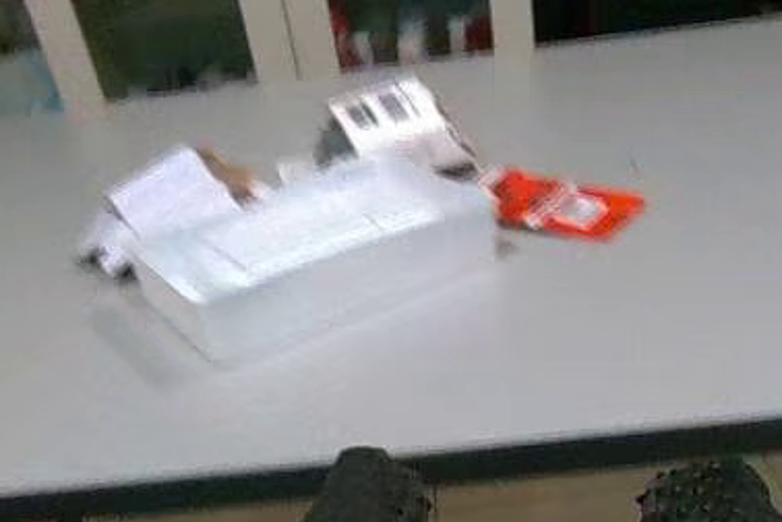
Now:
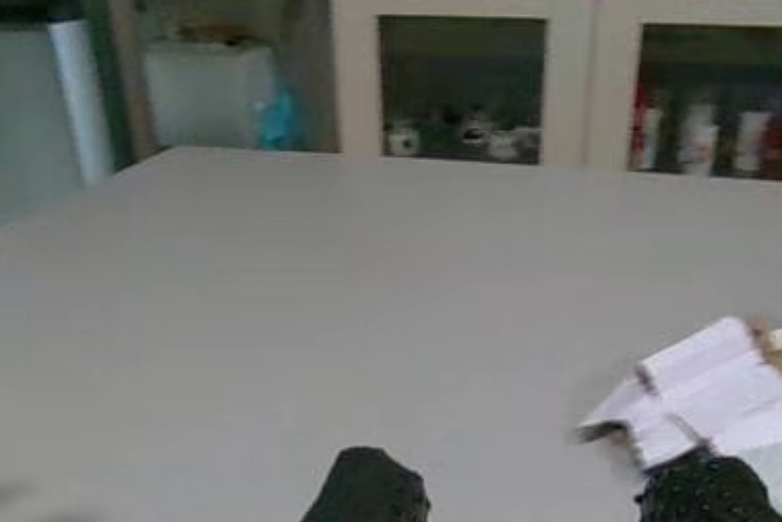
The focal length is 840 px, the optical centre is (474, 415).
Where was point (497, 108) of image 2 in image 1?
[225, 59]
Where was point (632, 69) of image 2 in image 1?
out of view
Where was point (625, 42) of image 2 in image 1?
out of view
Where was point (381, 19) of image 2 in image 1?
out of view
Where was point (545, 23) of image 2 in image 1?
out of view
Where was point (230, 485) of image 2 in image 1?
out of view
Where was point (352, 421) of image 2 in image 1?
out of view
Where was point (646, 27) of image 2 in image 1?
out of view
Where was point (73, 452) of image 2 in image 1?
out of view
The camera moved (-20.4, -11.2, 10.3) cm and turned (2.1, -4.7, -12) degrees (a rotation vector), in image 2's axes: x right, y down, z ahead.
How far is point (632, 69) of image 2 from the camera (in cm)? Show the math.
Same point in image 1: out of view, so can't triangulate
Depth ≈ 112.0 cm
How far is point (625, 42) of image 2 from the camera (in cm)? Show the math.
Same point in image 1: out of view, so can't triangulate
Depth ≈ 110.4 cm
